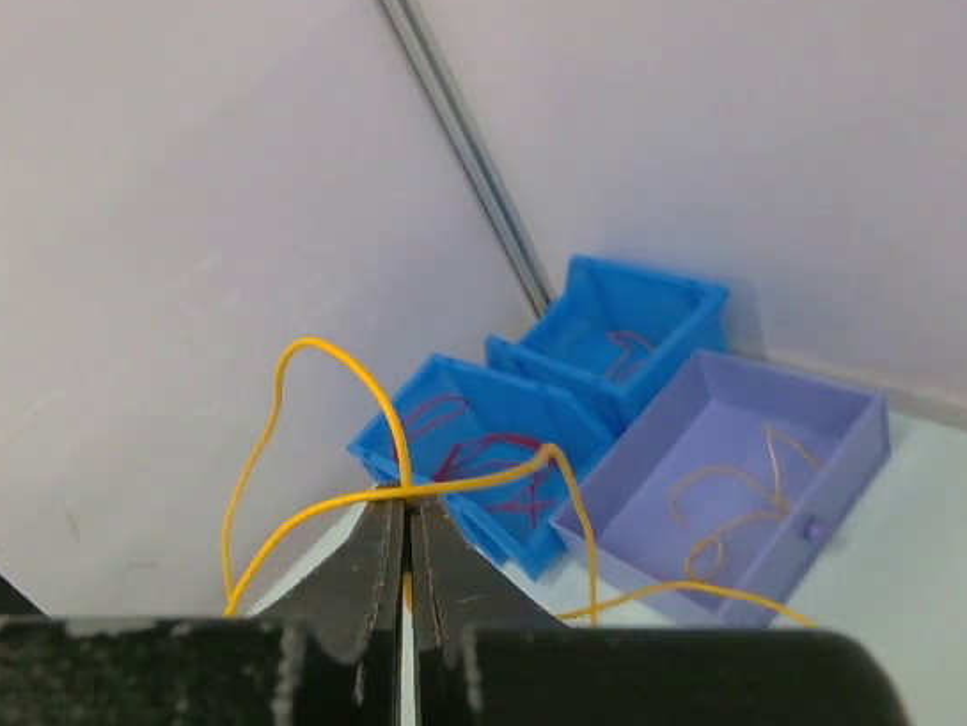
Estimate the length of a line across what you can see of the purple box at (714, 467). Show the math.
Actual size ≈ 18.0 cm
Edges: (643, 416), (823, 545)
Apparent size = sqrt((823 - 643)^2 + (545 - 416)^2) = 221 px
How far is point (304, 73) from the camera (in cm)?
69.7
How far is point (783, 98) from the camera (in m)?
0.50
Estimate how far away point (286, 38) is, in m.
0.68
